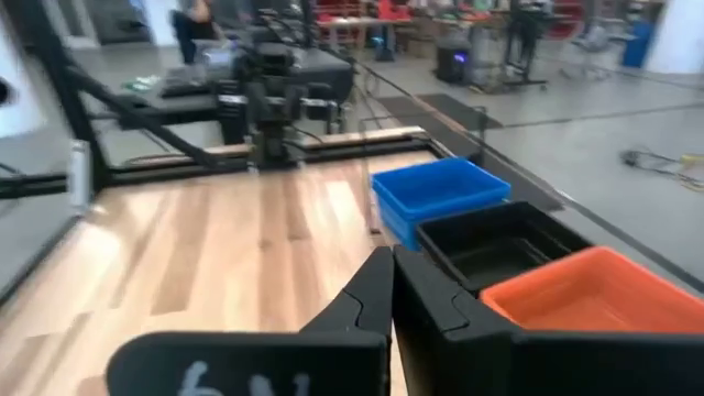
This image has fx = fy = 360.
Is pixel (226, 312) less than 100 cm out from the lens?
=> Yes.
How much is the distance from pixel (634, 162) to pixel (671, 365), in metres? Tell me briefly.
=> The estimated distance from pixel (671, 365) to pixel (634, 162) is 3.505 m.
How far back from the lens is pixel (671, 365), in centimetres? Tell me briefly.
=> Pixel (671, 365) lies at roughly 3.5 cm from the camera.
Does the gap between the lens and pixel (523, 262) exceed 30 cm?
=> Yes.
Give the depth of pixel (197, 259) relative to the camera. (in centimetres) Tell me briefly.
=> From the lens, pixel (197, 259) is about 53.7 cm away.
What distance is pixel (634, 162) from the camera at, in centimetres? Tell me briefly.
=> Measured from the camera, pixel (634, 162) is 278.2 cm away.
